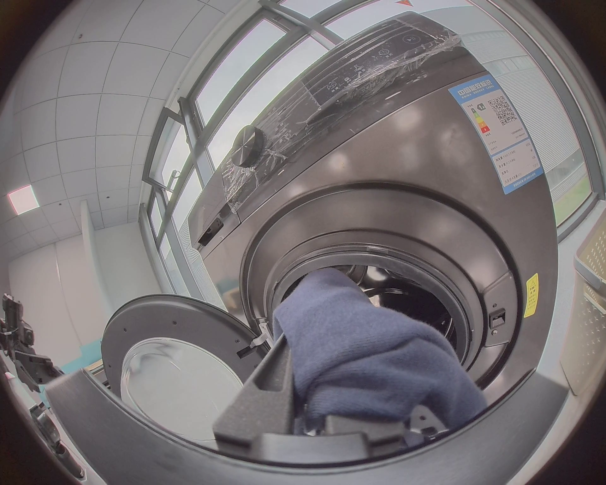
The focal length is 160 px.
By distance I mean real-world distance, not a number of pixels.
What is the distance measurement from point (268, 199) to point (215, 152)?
166.1cm

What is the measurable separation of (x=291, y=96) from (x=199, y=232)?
30.8cm

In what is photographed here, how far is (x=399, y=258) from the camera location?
0.153m

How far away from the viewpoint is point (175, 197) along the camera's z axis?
192.7 cm

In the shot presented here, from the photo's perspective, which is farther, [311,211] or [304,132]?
[311,211]

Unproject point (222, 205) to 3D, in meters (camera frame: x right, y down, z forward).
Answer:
(-0.134, -0.061, 0.252)

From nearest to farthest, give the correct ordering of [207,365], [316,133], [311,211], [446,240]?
[446,240], [316,133], [311,211], [207,365]

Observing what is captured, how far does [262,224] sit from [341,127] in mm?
161

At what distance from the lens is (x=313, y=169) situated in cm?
17.0

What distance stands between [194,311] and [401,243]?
0.351m

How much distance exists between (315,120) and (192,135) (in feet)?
6.466

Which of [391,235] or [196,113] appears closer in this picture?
[391,235]

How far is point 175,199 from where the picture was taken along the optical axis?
1942mm

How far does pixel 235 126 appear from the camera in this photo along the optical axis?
1180 mm

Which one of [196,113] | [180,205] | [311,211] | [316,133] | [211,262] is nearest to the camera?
[316,133]

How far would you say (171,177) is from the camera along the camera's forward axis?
175.5 cm

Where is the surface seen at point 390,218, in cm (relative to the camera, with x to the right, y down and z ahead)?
(8.8, -2.4, 15.3)

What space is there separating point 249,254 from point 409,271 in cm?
23.0

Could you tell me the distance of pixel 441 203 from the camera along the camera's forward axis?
0.122 metres

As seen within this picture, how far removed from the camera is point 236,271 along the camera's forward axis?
0.297 metres

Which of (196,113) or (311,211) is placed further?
(196,113)

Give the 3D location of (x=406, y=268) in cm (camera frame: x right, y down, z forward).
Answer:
(10.6, 2.7, 15.1)

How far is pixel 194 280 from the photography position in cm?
221.1
